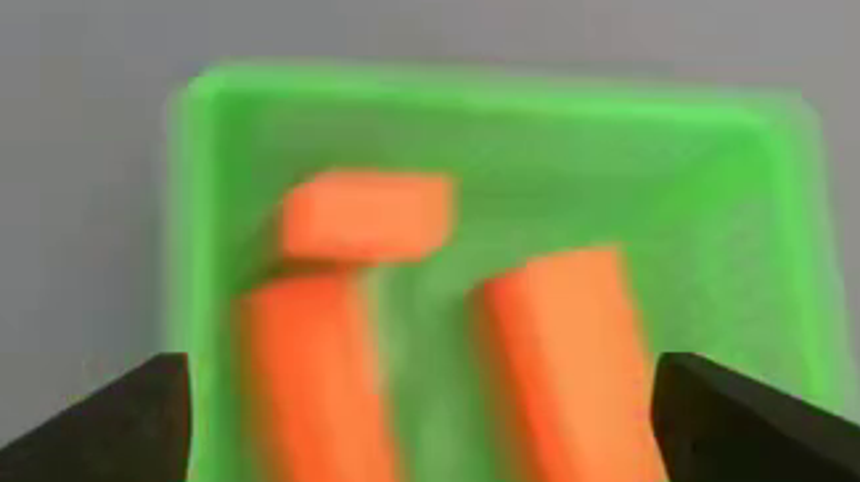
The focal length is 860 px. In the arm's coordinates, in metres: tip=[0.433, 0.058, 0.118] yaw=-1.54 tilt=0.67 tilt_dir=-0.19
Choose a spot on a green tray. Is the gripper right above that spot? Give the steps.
Green tray: pixel (205, 157)
Where the gripper would land: (323, 430)
Gap right in the image ≈ -0.028 m
Gap up in the image ≈ 0.053 m
Image right, in the arm's axes = (cos(yaw), sin(yaw)) = (cos(-1.54), sin(-1.54)) = (0.031, -1.000)
Image up, in the arm's axes = (-sin(yaw), cos(yaw)) = (1.000, 0.031)
Move = gap right · image right + gap up · image up = -0.028 · (0.031, -1.000) + 0.053 · (1.000, 0.031) = (0.052, 0.030) m
Goal = tip + move = (0.433, 0.058) + (0.052, 0.030) = (0.485, 0.088) m
Distance to move = √(0.052² + 0.030²) = 0.060 m
Lined up (within 0.02 m)? 0.060 ≥ 0.02, so no
